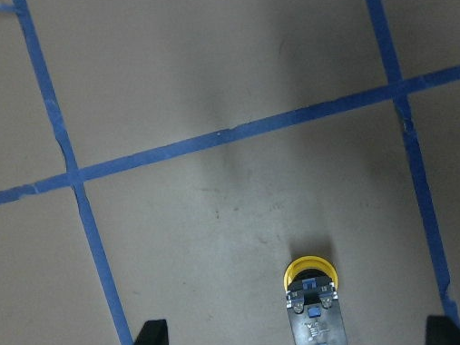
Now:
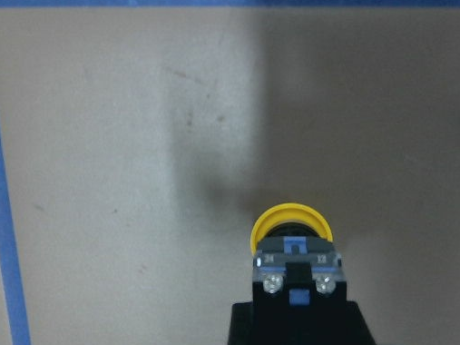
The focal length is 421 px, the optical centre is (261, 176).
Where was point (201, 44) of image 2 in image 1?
[213, 168]
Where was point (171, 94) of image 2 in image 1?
[202, 203]
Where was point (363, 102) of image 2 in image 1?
[321, 177]
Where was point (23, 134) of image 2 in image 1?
[119, 249]
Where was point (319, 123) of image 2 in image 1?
[298, 197]
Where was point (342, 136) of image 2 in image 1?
[315, 201]
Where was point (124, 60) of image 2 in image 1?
[170, 190]
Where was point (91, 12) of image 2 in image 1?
[144, 167]
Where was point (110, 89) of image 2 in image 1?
[165, 209]
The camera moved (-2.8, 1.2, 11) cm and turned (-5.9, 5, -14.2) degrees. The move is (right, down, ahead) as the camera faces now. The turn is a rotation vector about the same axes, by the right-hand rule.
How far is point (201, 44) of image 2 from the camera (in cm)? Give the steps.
In image 1: (213, 168)
Lens distortion: small
With the camera's turn undone = (213, 168) rotated by (5.9, -5, 14.2) degrees = (184, 108)
Disparity in y = 108 - 44 = 64 px
Pixels from centre = 108 - 176 = -68 px
Depth = (focal length * move down - pixels from centre * move ahead) / disparity = (421 * 1.2 - (-68) * 11) / 64 = (505.2 - (-748)) / 64 = 1253.2 / 64 = 19.6 cm
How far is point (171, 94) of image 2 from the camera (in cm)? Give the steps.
In image 1: (202, 203)
Lens distortion: small
With the camera's turn undone = (202, 203) rotated by (5.9, -5, 14.2) degrees = (165, 140)
Disparity in y = 140 - 94 = 46 px
Pixels from centre = 140 - 176 = -36 px
Depth = (focal length * move down - pixels from centre * move ahead) / disparity = (421 * 1.2 - (-36) * 11) / 46 = (505.2 - (-396)) / 46 = 901.2 / 46 = 19.6 cm
